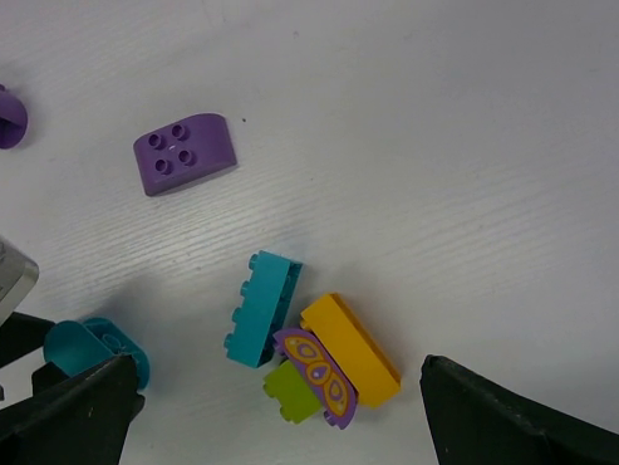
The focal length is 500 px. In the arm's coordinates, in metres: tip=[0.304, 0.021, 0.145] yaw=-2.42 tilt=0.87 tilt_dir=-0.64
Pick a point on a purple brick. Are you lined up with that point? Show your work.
Purple brick: pixel (186, 151)
Where the gripper would land, going straight down: (332, 333)
Gap right in the picture: about -0.087 m
Gap up in the picture: about 0.106 m
Picture right, in the arm's axes = (cos(yaw), sin(yaw)) = (cos(-2.42), sin(-2.42)) = (-0.751, -0.661)
Picture up, in the arm's axes = (-sin(yaw), cos(yaw)) = (0.661, -0.751)
Move = gap right * picture right + gap up * picture up = -0.087 * (-0.751, -0.661) + 0.106 * (0.661, -0.751) = (0.135, -0.022) m
New position = tip + move = (0.304, 0.021) + (0.135, -0.022) = (0.439, -0.001) m
Distance to move = sqrt(0.135^2 + (-0.022)^2) = 0.137 m
Lined up (within 0.02 m)? 0.137 >= 0.02, so no
